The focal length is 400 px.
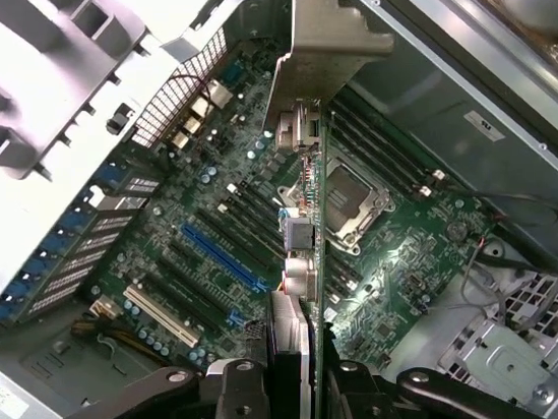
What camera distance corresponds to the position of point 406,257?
1.322ft

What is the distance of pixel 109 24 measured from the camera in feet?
1.187

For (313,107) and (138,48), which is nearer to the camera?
(313,107)

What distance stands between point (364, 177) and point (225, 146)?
14.0cm

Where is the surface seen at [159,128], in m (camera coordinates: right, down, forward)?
(-0.102, -0.068, 0.338)

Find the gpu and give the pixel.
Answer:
(312, 228)

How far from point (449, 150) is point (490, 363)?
0.186 meters

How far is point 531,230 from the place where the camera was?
37.8 centimetres

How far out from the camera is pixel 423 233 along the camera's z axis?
0.404 metres

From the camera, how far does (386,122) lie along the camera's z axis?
0.400 metres

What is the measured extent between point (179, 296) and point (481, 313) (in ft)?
1.007

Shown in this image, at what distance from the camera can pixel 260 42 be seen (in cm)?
38.5

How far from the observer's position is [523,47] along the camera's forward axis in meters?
0.437

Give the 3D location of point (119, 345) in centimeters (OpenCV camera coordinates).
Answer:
(-15.0, 12.8, 36.6)

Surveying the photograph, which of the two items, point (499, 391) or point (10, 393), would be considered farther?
point (499, 391)

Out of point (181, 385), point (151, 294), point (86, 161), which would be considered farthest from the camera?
point (151, 294)

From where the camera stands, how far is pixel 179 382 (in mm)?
96

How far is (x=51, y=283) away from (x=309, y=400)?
256mm
